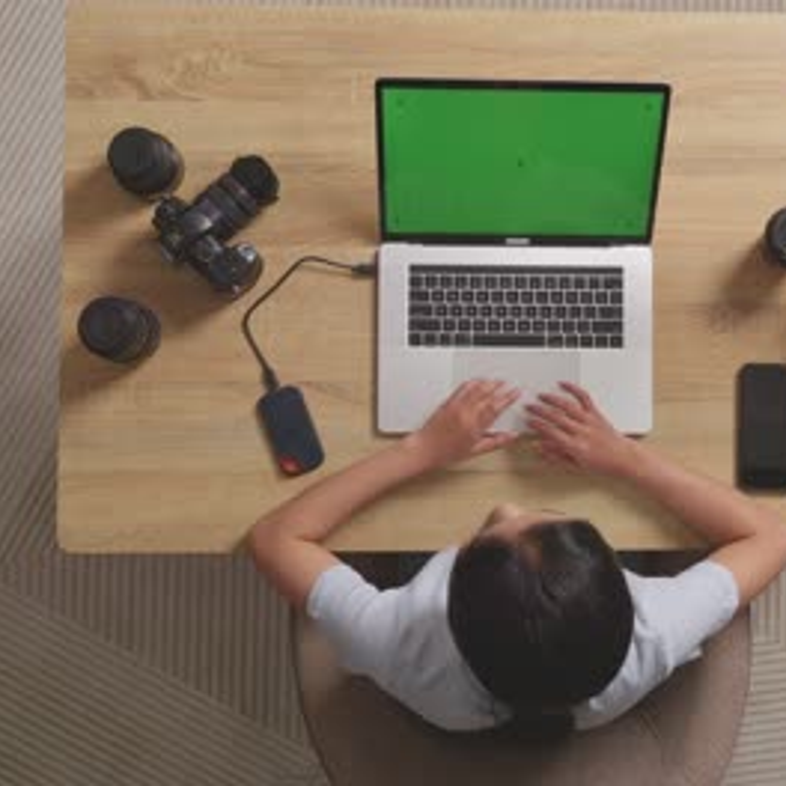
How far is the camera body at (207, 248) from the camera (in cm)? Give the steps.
Edge pixels: (153, 216), (256, 282)
Physical size ≈ 13.9 cm
Size in the image = √((256 − 153)² + (282 − 216)²) = 122 px
Focal length ≈ 1120 px
Distance from the camera = focal length × physical size / size in the image = 1120 × 13.9 / 122 = 127.6 cm
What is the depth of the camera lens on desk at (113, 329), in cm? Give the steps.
Edge pixels: (76, 329), (160, 329)
Physical size ≈ 9.4 cm
Size in the image = 160 − 76 = 84 px
Distance from the camera = focal length × physical size / size in the image = 1120 × 9.4 / 84 = 125.3 cm
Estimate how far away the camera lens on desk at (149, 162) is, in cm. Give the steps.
Edge pixels: (106, 161), (183, 161)
Physical size ≈ 8.8 cm
Size in the image = 183 − 106 = 77 px
Distance from the camera = focal length × physical size / size in the image = 1120 × 8.8 / 77 = 128.0 cm
